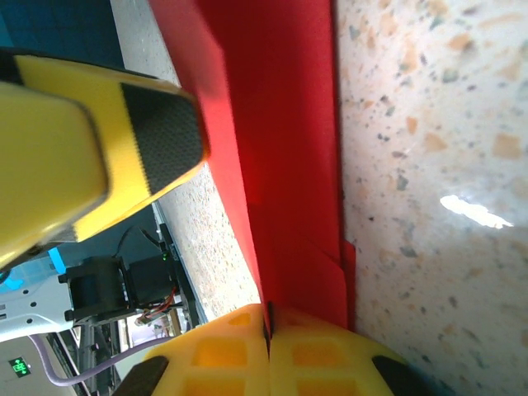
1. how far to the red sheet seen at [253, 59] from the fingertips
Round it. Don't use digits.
Seven centimetres.
